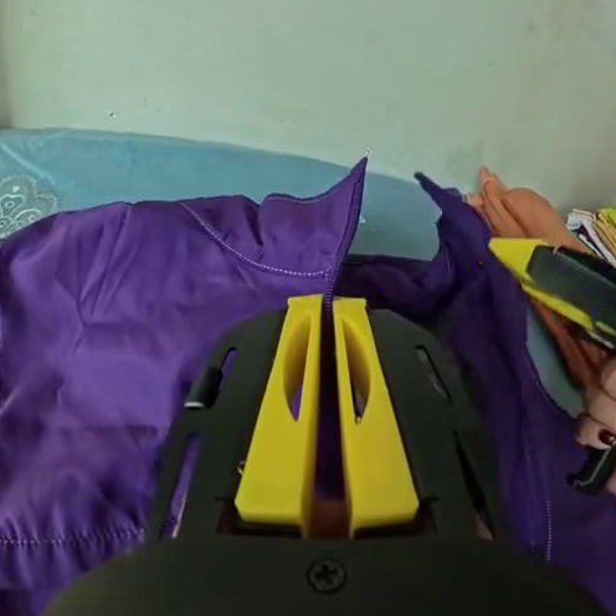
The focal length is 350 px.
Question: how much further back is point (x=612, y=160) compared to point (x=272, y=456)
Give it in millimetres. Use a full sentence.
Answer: Compared with point (x=272, y=456), point (x=612, y=160) is farther from the lens by 742 mm.

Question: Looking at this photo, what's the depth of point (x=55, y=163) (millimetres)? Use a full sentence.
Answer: The scene depth at point (x=55, y=163) is 329 mm.

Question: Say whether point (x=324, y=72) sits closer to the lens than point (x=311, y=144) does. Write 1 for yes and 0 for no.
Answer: 1

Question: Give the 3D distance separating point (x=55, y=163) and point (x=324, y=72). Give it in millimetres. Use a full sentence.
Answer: As the crow flies, point (x=55, y=163) to point (x=324, y=72) is 384 mm.

